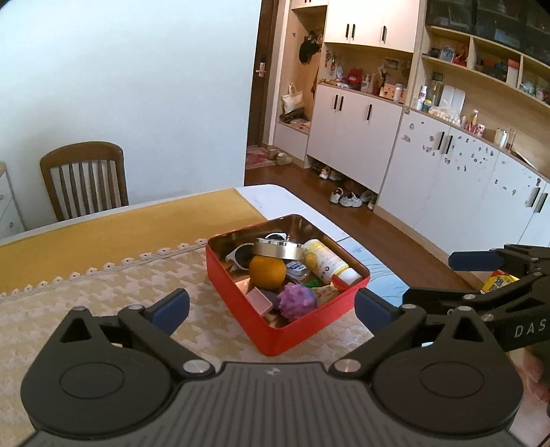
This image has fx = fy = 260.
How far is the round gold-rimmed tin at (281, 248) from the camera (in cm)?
38.0
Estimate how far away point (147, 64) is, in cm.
83.9
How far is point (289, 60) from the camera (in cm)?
256.5
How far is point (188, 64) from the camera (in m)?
0.942
